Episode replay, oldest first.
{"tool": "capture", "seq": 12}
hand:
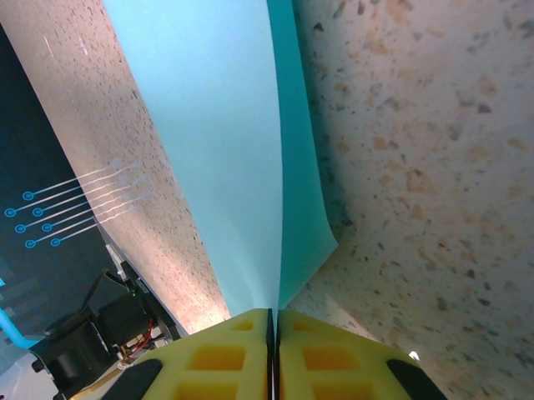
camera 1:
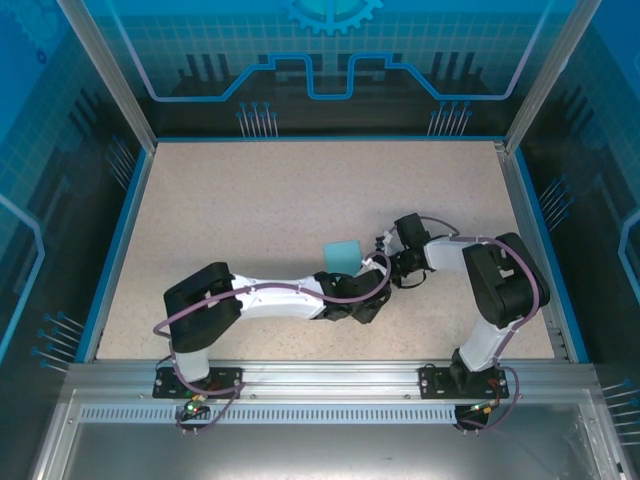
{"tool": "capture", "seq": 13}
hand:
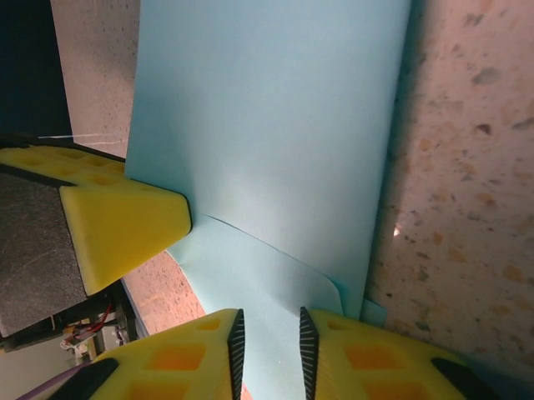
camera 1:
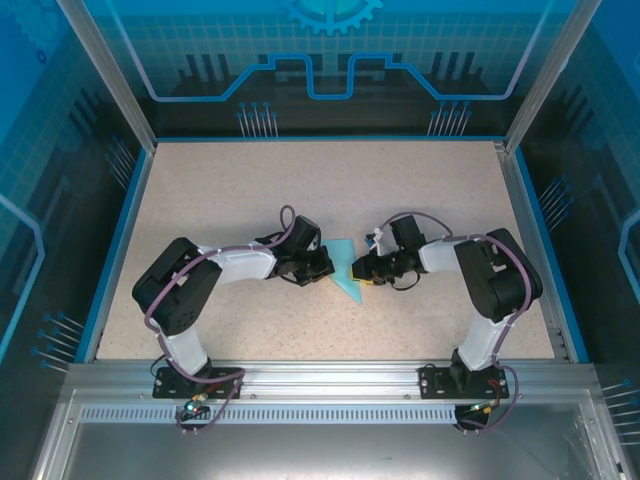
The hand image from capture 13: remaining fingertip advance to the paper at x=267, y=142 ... 2.2 centimetres
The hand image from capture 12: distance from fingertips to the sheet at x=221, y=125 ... 6.0 centimetres
